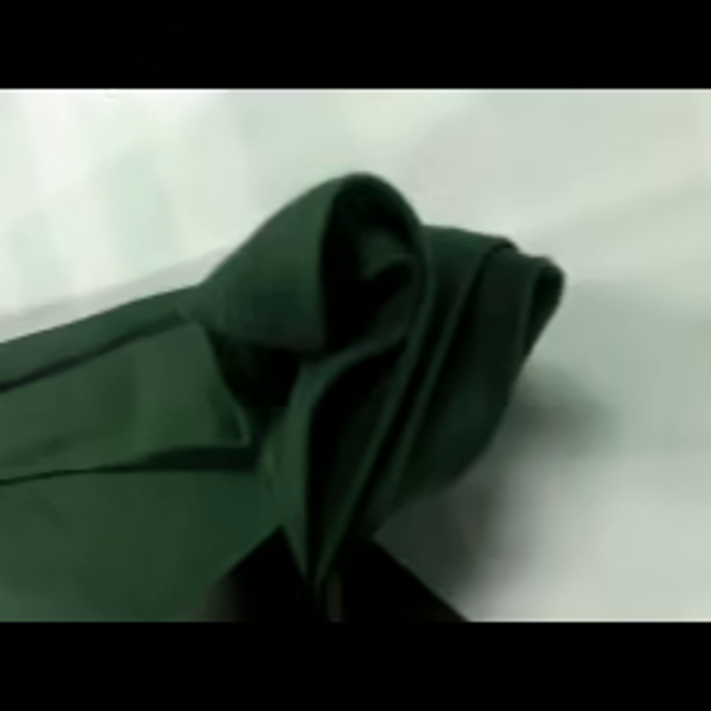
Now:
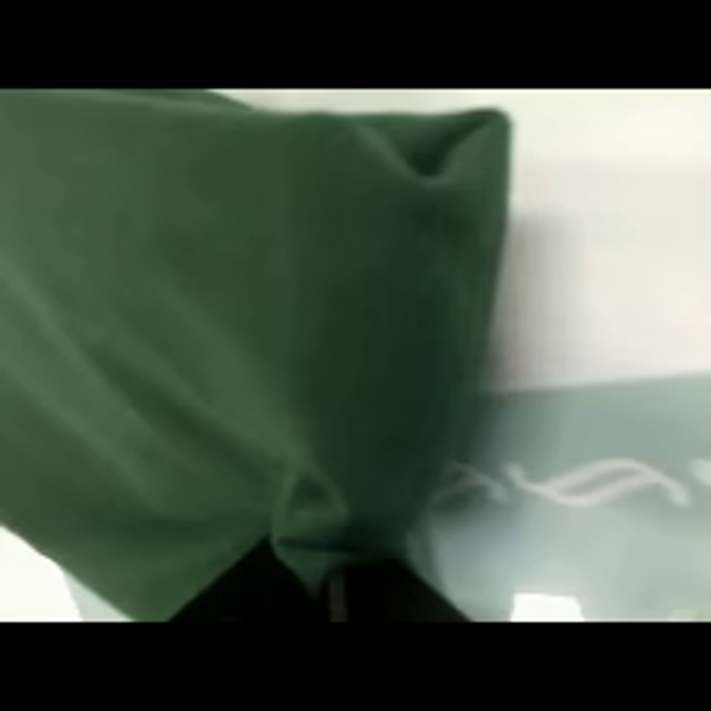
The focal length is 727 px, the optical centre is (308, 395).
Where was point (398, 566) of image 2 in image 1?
on the gripper
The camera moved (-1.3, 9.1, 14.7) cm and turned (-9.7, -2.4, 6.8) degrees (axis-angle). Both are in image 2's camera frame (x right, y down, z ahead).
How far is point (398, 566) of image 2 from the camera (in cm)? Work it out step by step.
In image 1: it moves with the camera, so can't triangulate
Depth: about 15.7 cm
